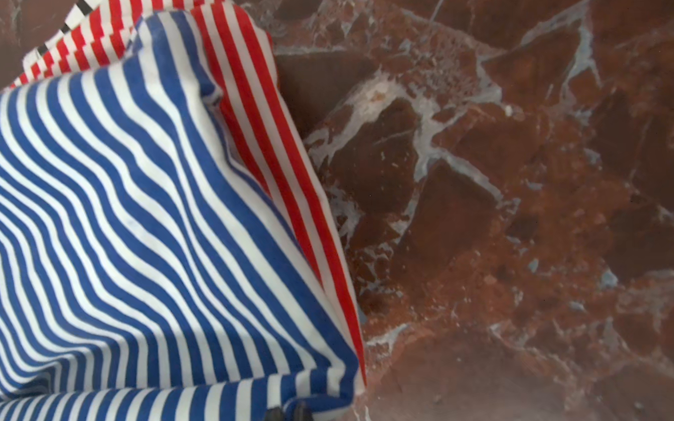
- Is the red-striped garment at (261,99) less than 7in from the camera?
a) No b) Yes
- b
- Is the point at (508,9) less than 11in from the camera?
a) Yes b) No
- a
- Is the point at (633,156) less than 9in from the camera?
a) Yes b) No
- a
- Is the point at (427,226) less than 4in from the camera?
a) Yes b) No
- b
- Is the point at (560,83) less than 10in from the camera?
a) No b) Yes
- b
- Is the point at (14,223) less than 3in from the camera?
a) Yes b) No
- b
